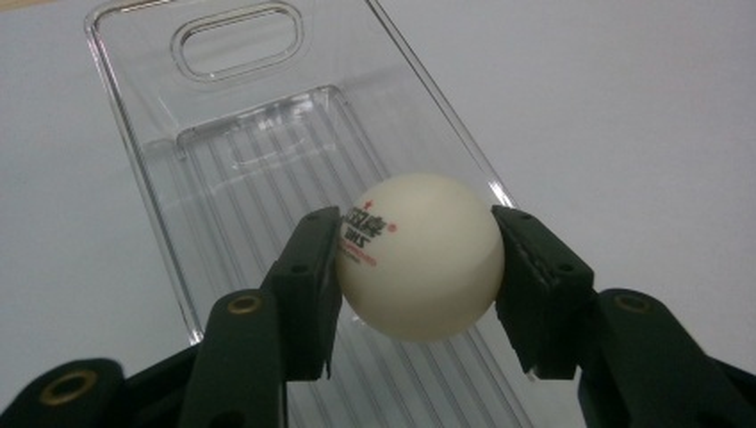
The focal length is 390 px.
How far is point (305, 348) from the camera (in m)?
0.08
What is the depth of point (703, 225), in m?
0.22
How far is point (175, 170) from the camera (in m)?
0.19
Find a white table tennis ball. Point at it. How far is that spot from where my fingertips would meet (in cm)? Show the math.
Where the fingertips would meet: at (411, 239), depth ≈ 11.4 cm
White table tennis ball: at (421, 246), depth ≈ 8.1 cm
Forward = object depth - fingertip depth = 8.1 - 11.4 = -3.3 cm
Right of the fingertips ≈ -0.1 cm
Down from the fingertips ≈ -0.1 cm
Distance = sqrt(forward^2 + right^2 + down^2) = sqrt((-3.3)^2 + (-0.1)^2 + (-0.1)^2) = 3.3 cm
